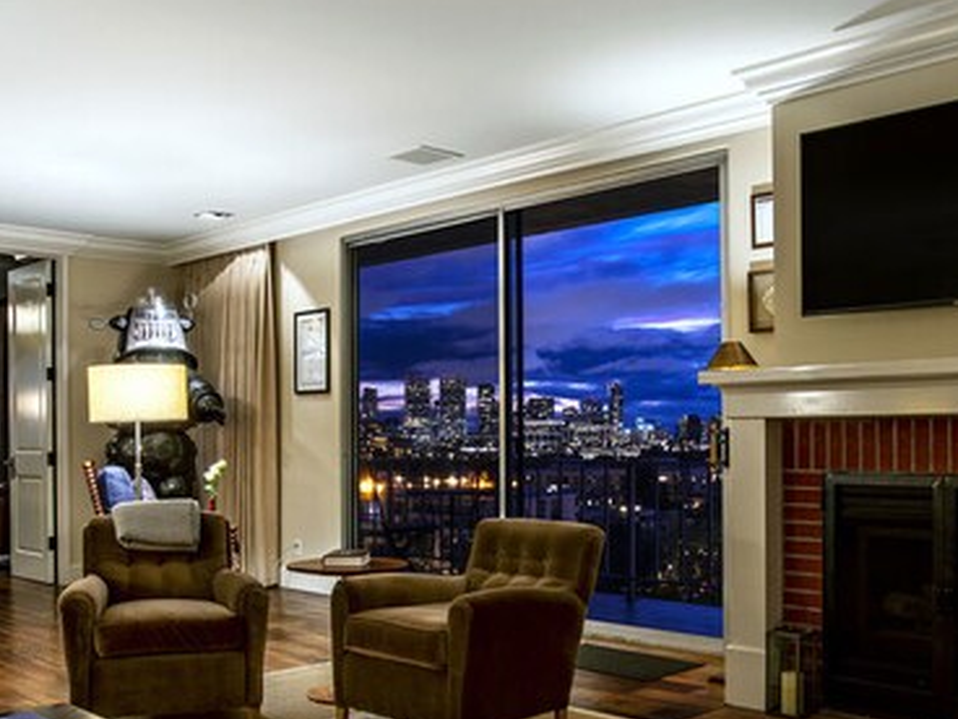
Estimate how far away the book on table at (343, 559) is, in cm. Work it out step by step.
Opposite edges: (321, 560), (372, 560)
Physical size ≈ 20.4 cm
Size in the image = 372 − 321 = 51 px
Focal length ≈ 1110 px
Distance = focal length × physical size / size in the image = 1110 × 20.4 / 51 = 444.0 cm
